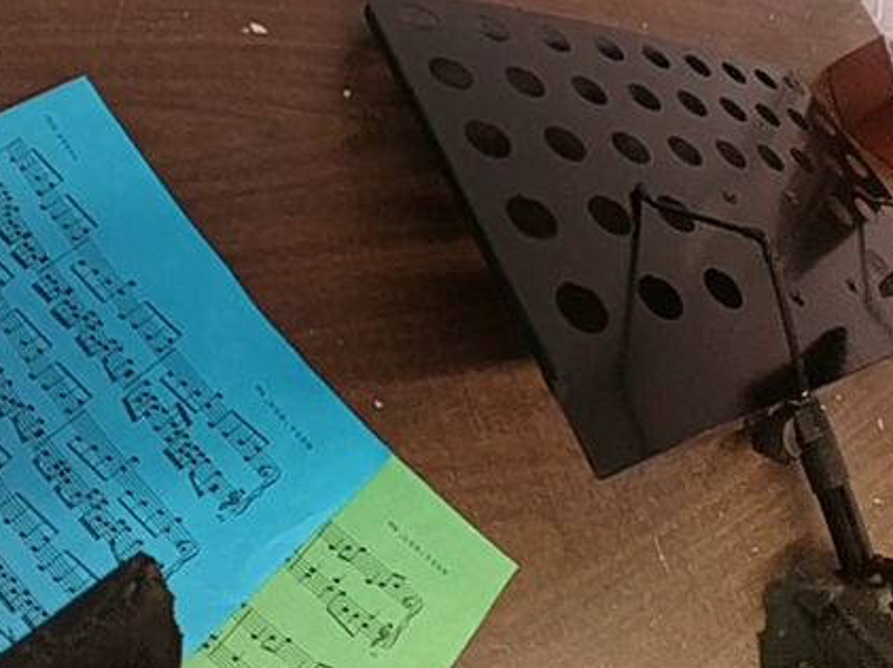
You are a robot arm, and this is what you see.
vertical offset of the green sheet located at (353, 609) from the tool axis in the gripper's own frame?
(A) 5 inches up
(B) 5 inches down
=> (B)
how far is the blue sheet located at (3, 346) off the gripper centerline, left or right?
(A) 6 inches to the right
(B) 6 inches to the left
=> (B)
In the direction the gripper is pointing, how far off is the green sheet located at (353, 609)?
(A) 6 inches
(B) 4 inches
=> (B)
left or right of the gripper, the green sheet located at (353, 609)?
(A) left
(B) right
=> (A)
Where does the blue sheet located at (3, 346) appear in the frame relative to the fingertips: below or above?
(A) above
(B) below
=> (A)
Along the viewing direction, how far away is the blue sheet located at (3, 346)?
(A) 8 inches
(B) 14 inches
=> (A)
